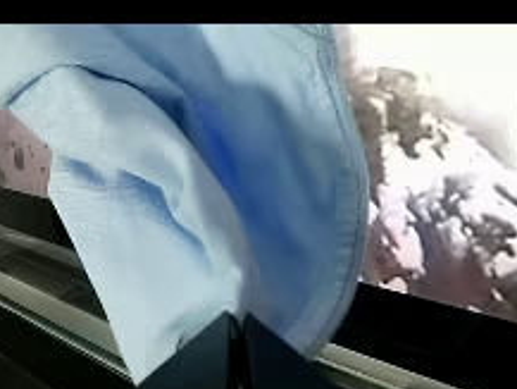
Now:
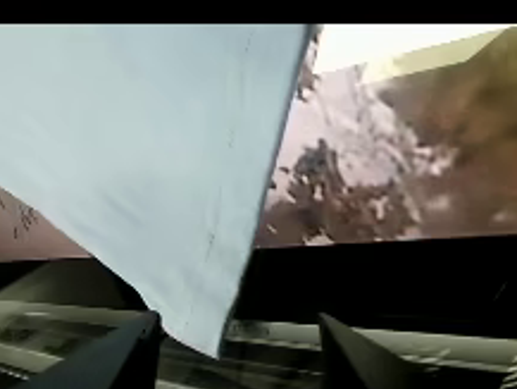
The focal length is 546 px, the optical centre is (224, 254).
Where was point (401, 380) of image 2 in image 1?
on the gripper
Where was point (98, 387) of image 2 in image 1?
on the gripper
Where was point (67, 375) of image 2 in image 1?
on the gripper
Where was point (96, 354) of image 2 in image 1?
on the gripper
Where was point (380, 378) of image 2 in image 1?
on the gripper
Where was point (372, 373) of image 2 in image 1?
on the gripper
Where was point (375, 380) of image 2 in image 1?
on the gripper
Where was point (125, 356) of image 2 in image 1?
on the gripper
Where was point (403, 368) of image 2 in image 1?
on the gripper
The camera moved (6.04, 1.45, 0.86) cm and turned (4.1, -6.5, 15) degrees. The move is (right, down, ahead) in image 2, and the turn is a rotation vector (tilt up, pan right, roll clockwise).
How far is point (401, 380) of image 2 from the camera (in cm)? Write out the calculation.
Match in image 1: it moves with the camera, so can't triangulate
Depth by eye ≈ 11.6 cm
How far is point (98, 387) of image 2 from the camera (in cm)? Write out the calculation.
Match in image 1: it moves with the camera, so can't triangulate
Depth by eye ≈ 11.5 cm
